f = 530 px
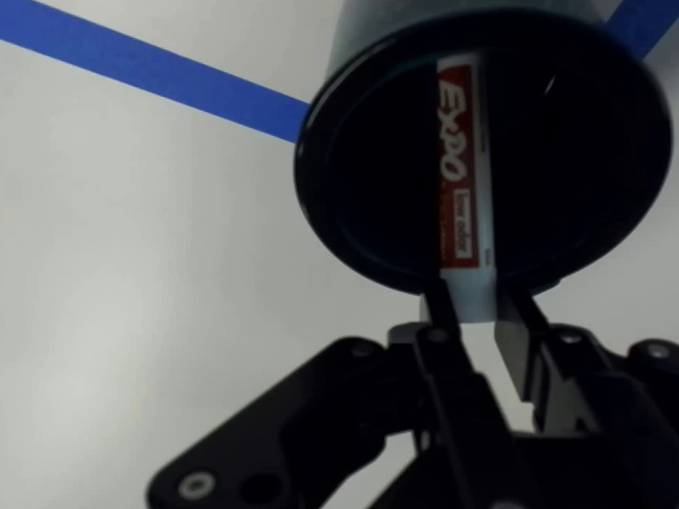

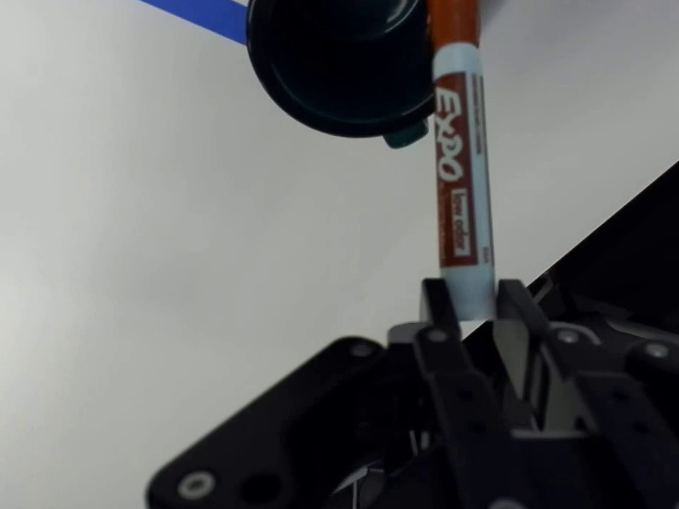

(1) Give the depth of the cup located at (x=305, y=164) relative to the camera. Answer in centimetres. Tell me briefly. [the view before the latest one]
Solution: I'd say 14.8 cm.
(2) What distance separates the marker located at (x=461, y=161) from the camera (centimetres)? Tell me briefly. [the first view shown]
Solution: About 16.6 cm.
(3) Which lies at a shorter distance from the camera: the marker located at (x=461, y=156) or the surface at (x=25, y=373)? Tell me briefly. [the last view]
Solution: The marker located at (x=461, y=156) is the nearer one.
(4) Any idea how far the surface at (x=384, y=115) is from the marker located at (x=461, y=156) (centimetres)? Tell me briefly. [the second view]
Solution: My estimate is 10.7 cm.
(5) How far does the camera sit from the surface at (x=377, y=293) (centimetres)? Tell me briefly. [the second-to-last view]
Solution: Estimated at 33.8 cm.
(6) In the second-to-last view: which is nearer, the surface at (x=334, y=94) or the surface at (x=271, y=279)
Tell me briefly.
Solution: The surface at (x=334, y=94) is in front.
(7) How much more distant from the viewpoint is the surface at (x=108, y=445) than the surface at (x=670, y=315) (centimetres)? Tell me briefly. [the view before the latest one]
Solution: 23.0 cm.
